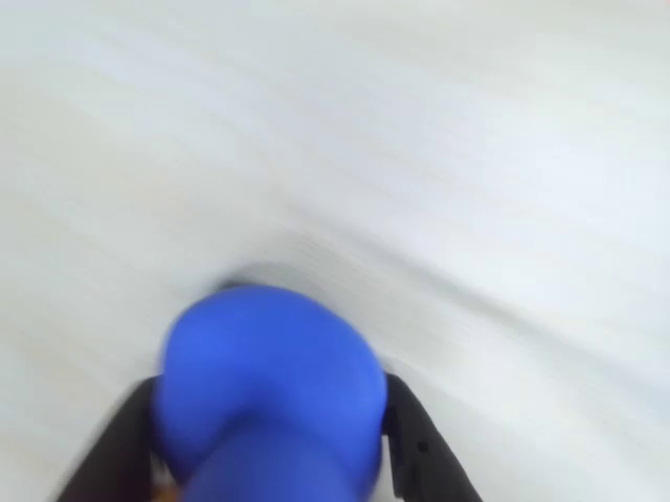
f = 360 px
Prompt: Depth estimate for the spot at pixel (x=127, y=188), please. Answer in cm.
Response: Close to 13.7 centimetres.

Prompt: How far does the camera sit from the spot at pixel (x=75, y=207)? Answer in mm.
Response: 137 millimetres, roughly.

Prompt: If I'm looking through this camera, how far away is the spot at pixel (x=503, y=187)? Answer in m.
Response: About 0.126 metres.

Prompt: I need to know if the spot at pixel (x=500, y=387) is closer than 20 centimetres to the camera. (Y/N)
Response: Y

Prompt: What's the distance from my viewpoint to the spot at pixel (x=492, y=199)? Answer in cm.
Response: It's 12.6 centimetres away.

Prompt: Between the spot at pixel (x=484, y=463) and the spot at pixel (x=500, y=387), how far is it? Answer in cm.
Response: The distance is about 2.4 centimetres.

